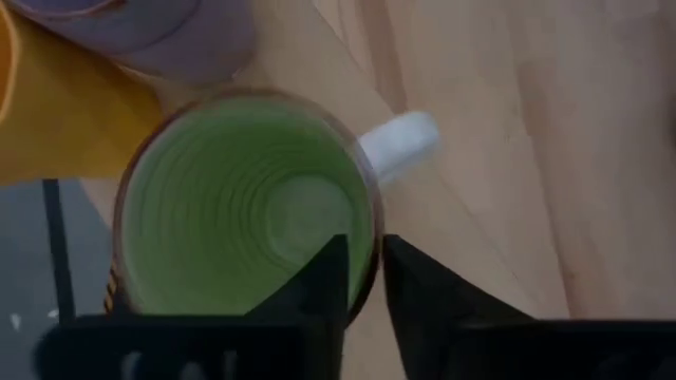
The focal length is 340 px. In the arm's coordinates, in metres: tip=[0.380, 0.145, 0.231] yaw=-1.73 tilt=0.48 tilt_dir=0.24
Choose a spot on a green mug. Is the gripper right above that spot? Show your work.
Green mug: pixel (251, 178)
Going straight down, the gripper lands at: (398, 234)
Error right in the picture ≈ -0.051 m
Error up in the picture ≈ 0.027 m
Picture right, in the arm's axes = (cos(yaw), sin(yaw)) = (cos(-1.73), sin(-1.73)) = (-0.159, -0.987)
Picture up, in the arm's axes = (-sin(yaw), cos(yaw)) = (0.987, -0.159)
Move = error right × picture right + error up × picture up = -0.051 × (-0.159, -0.987) + 0.027 × (0.987, -0.159) = (0.035, 0.046) m
New position = tip + move = (0.380, 0.145) + (0.035, 0.046) = (0.415, 0.191) m
Length of the move = √(0.035² + 0.046²) = 0.058 m
Lined up (within 0.02 m)? 0.058 ≥ 0.02, so no
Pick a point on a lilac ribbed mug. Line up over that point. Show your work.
Lilac ribbed mug: pixel (182, 40)
Going straight down, the gripper lands at: (398, 234)
Error right in the picture ≈ -0.085 m
Error up in the picture ≈ 0.091 m
Picture right, in the arm's axes = (cos(yaw), sin(yaw)) = (cos(-1.73), sin(-1.73)) = (-0.159, -0.987)
Picture up, in the arm's axes = (-sin(yaw), cos(yaw)) = (0.987, -0.159)
Move = error right × picture right + error up × picture up = -0.085 × (-0.159, -0.987) + 0.091 × (0.987, -0.159) = (0.103, 0.069) m
New position = tip + move = (0.380, 0.145) + (0.103, 0.069) = (0.483, 0.214) m
Length of the move = √(0.103² + 0.069²) = 0.124 m
Lined up before moving (within 0.02 m)? 0.124 ≥ 0.02, so no
